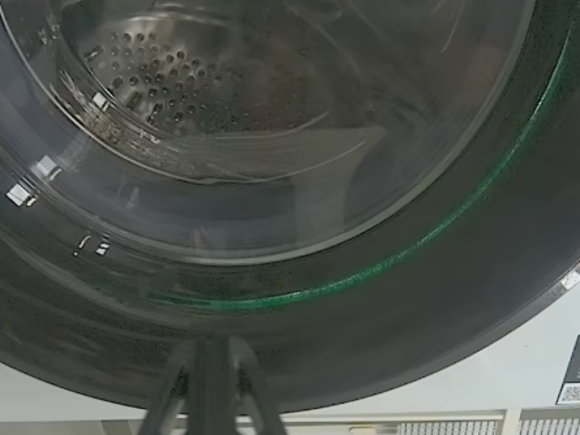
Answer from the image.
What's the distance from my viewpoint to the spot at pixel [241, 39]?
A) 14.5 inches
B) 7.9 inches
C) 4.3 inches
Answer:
A)
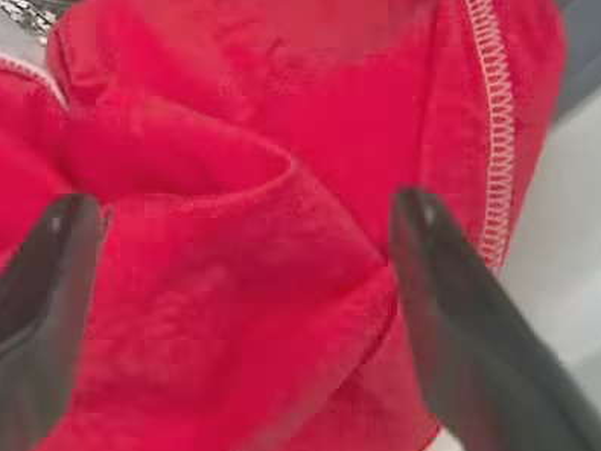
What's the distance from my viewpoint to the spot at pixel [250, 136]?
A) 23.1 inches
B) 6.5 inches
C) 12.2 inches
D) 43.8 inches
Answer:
B)
